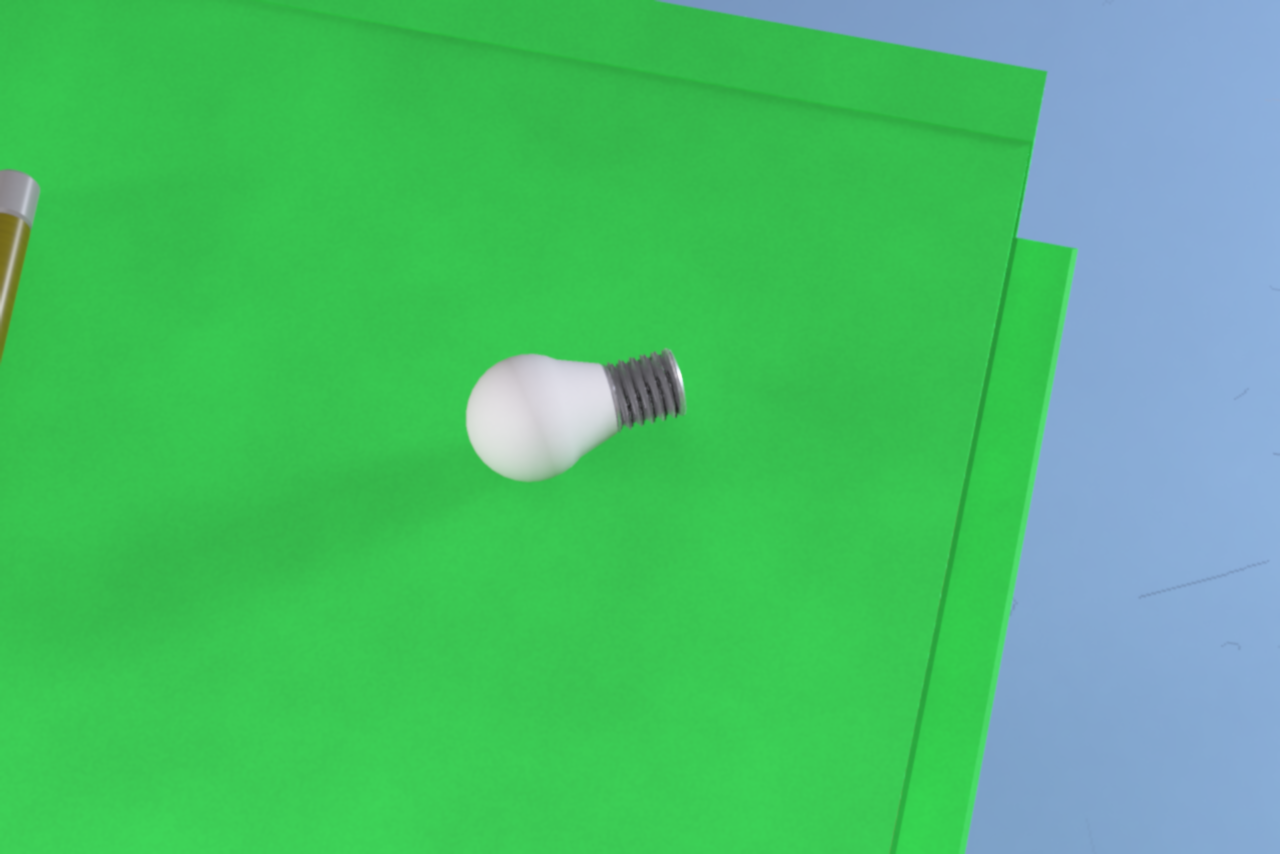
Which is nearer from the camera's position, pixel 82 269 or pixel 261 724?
pixel 261 724

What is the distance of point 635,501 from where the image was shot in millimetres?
536

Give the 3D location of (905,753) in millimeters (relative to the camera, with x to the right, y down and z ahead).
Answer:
(42, 52, 513)

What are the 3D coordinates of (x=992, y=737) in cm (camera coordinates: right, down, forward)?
(10.6, 9.4, 97.0)

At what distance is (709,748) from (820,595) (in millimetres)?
33

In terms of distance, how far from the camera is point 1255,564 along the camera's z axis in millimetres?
999

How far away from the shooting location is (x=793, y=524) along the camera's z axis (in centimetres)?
53.3

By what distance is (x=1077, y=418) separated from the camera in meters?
1.025

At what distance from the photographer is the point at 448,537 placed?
53.2cm

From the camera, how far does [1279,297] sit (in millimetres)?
1047

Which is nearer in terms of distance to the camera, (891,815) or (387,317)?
(891,815)

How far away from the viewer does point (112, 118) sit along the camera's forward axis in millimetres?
574

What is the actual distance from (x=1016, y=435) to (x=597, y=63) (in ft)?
0.331

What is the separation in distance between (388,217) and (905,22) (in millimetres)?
565

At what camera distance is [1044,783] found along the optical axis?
963 millimetres

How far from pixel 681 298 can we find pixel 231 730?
10.9cm

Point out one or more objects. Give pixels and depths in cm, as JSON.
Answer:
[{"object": "bulb", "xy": [565, 409], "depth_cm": 52.3}]

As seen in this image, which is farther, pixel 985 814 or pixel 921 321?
pixel 985 814
